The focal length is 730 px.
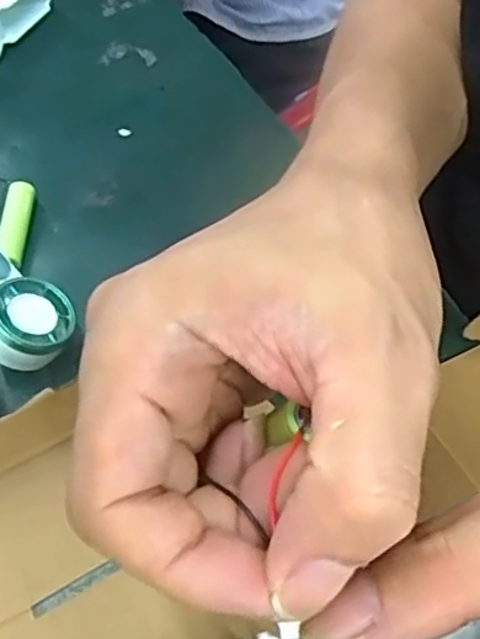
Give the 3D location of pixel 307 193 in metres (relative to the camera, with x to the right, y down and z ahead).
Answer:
(0.017, -0.033, 0.189)

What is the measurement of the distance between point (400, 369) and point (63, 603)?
0.660ft

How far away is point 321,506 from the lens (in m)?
0.15

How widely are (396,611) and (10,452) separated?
7.70 inches

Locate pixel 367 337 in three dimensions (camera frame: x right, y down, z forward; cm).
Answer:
(2.8, 0.4, 16.1)

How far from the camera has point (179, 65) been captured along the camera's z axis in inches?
17.72

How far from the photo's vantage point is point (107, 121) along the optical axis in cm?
42.8

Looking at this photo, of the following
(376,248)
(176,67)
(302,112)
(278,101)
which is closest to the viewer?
(376,248)

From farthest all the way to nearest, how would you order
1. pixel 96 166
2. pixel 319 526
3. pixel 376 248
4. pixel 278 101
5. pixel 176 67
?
pixel 278 101 > pixel 176 67 > pixel 96 166 > pixel 376 248 > pixel 319 526

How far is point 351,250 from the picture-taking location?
0.572 ft

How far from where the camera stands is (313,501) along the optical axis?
15.0 cm

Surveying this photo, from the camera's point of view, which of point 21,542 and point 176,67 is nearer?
point 21,542

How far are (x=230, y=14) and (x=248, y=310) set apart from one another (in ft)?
2.03

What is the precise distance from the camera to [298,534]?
153 millimetres

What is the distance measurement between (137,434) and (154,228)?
25.5cm

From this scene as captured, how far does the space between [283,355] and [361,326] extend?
0.063 ft

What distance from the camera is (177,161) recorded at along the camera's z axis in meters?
0.41

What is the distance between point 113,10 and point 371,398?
41.3cm

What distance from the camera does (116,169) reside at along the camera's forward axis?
1.343 feet

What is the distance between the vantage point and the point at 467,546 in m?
0.16

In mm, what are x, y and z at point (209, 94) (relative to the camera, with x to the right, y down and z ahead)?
(-18, -137, 434)
